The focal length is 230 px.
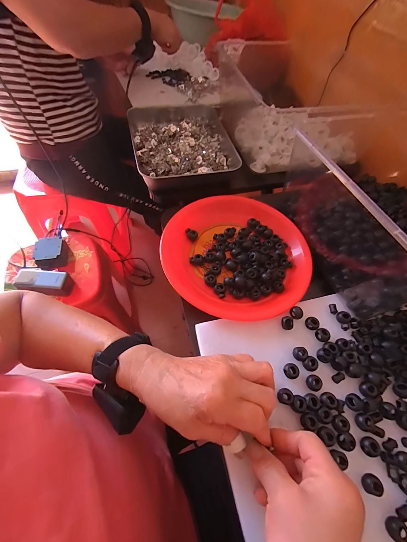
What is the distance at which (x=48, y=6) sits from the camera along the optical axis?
44.0 cm

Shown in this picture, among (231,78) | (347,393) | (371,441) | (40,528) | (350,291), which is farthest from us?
(231,78)

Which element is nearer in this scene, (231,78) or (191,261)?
(191,261)

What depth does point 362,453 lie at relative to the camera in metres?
0.25

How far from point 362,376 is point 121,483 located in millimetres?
303

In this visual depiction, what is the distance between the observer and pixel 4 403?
192mm

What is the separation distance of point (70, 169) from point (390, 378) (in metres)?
0.87

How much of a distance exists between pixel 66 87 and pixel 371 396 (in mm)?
914

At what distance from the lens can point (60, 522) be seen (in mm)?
175

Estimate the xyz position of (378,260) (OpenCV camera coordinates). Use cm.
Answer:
(26.0, -1.6, 34.6)

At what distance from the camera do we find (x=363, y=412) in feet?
0.86

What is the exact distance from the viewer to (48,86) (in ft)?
1.92

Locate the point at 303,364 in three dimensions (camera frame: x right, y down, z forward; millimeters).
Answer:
(123, 116, 287)

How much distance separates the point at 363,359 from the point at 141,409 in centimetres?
28.2

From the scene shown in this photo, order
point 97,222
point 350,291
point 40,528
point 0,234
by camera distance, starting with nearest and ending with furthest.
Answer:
point 40,528
point 350,291
point 97,222
point 0,234

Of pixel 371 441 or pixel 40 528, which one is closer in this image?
pixel 40 528

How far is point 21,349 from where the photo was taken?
297 millimetres

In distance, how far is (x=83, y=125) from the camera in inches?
26.51

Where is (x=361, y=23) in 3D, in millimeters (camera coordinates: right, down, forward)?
(329, -516, 484)

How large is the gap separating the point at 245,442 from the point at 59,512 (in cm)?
16.1

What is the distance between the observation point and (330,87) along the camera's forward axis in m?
0.59

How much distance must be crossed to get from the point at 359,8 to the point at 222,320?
690 millimetres

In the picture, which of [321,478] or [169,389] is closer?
[321,478]
